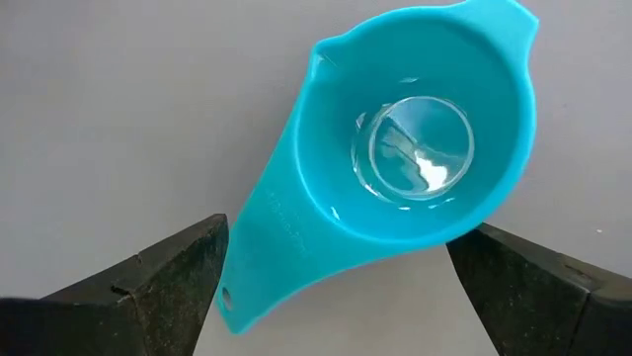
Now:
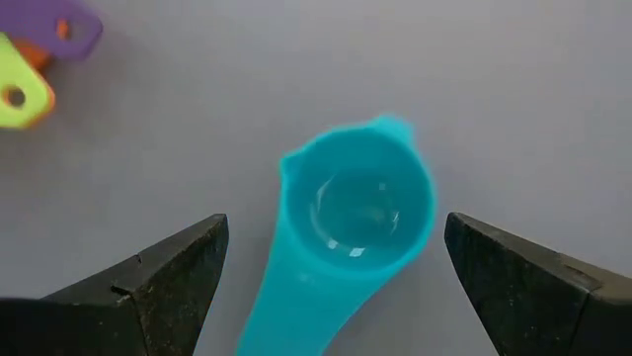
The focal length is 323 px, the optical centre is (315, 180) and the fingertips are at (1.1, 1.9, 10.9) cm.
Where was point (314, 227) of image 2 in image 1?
[352, 166]
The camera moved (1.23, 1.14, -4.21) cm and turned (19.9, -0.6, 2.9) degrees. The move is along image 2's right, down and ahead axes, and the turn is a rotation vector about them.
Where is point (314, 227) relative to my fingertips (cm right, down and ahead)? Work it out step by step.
In image 1: (352, 166)
Lens distortion: small
Without the rotation = (352, 166) rotated by (-19.9, 0.6, -2.9) degrees = (359, 279)
Disparity in y = 279 - 227 = 52 px
Pixels from centre = 279 - 180 = 99 px
Depth = (focal length × move down - pixels from centre × move ahead) / disparity = (323 × 1.14 - 99 × (-4.21)) / 52 = (368.22 - (-416.79)) / 52 = 785.01 / 52 = 15.1 cm
Right of the camera = (x - centre x) × depth / focal length = (314 - 315) × 15.1 / 323 = 0.0 cm
Down from the camera = (y - centre y) × depth / focal length = (227 - 180) × 15.1 / 323 = 2.2 cm
From the fingertips = (right, down, depth) - fingertips = (0.0, 2.2, 15.1) - (1.1, 1.9, 10.9) = (-1.1, 0.3, 4.2) cm
Would the fingertips close on that exact spot? no
